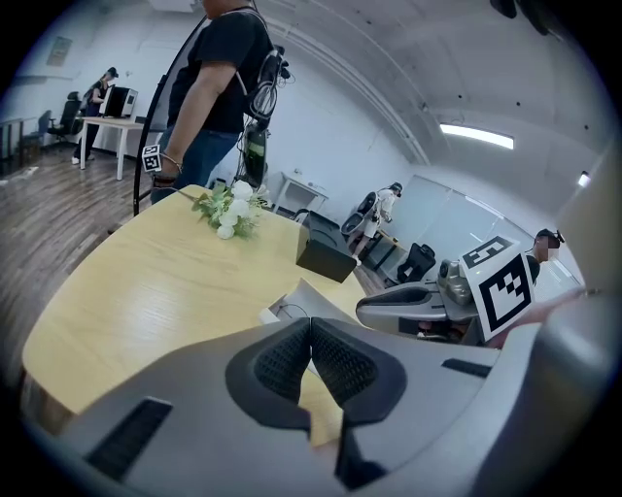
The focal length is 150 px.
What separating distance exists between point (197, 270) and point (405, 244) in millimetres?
4096

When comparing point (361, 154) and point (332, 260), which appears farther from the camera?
point (361, 154)

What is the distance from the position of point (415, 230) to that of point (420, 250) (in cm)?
134.3

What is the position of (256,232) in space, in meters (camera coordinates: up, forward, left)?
(0.042, 0.406, 0.162)

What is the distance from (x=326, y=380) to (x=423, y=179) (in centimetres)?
509.4

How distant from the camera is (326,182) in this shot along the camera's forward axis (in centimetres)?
326.1

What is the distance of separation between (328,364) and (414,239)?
160.13 inches

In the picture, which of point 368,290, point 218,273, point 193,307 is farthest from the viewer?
point 368,290

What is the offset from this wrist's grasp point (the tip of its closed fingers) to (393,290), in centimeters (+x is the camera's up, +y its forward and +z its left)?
(-1.2, 9.0, -11.2)

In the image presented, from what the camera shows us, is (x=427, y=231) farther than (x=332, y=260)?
Yes

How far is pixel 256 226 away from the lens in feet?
1.41

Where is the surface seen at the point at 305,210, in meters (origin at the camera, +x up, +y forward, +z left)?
(0.672, 2.627, 0.126)

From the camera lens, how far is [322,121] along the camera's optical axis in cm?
261.0

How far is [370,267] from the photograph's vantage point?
11.286ft

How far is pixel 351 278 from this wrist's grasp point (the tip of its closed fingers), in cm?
38.2

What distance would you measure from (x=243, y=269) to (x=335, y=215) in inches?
142.38

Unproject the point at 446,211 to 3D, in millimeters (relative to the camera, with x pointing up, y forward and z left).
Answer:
(865, 2776, -3219)

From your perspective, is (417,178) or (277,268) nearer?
(277,268)

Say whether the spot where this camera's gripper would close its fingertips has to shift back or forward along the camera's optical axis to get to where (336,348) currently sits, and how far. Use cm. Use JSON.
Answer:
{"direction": "back", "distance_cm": 3.3}

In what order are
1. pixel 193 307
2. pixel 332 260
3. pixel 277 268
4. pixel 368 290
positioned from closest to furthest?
pixel 193 307
pixel 277 268
pixel 332 260
pixel 368 290

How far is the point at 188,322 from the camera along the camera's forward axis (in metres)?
0.15

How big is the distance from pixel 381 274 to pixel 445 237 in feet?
5.71

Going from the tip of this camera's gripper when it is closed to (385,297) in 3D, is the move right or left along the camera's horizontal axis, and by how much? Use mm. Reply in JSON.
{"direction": "right", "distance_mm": 98}

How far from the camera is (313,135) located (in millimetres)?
2716

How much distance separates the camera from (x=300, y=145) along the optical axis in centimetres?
275.0

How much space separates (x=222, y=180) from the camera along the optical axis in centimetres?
253.9

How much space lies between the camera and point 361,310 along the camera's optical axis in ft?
0.58
